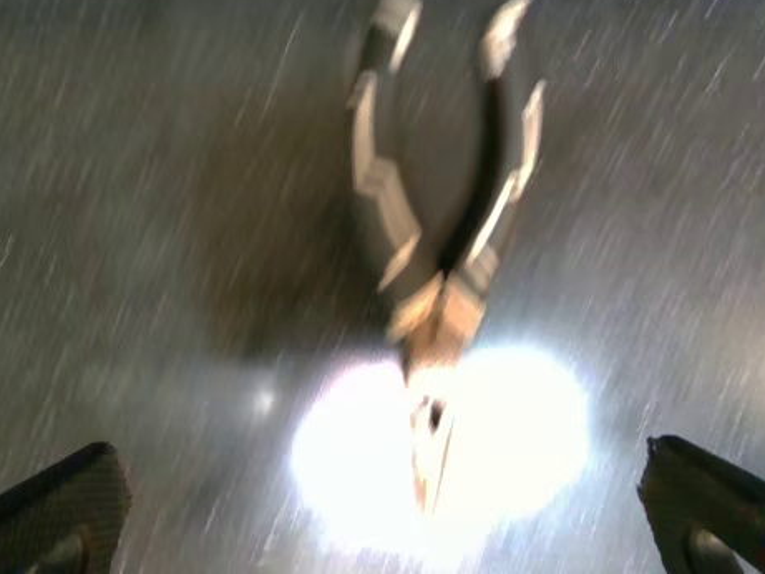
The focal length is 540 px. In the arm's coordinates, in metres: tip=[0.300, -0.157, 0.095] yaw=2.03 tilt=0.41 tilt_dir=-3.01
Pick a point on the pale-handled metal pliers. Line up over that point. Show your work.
Pale-handled metal pliers: pixel (437, 329)
Spot straight below the gripper: (355, 364)
Gap right in the picture: about 0.025 m
Gap up in the picture: about 0.014 m
Picture right, in the arm's axes = (cos(yaw), sin(yaw)) = (cos(2.03), sin(2.03)) = (-0.443, 0.896)
Picture up, in the arm's axes = (-sin(yaw), cos(yaw)) = (-0.896, -0.443)
Move = gap right * picture right + gap up * picture up = 0.025 * (-0.443, 0.896) + 0.014 * (-0.896, -0.443) = (-0.024, 0.016) m
Target = tip + move = (0.300, -0.157) + (-0.024, 0.016) = (0.276, -0.141) m
Length of the move = sqrt((-0.024)^2 + 0.016^2) = 0.029 m
Already lined up (within 0.02 m)? 0.029 >= 0.02, so no
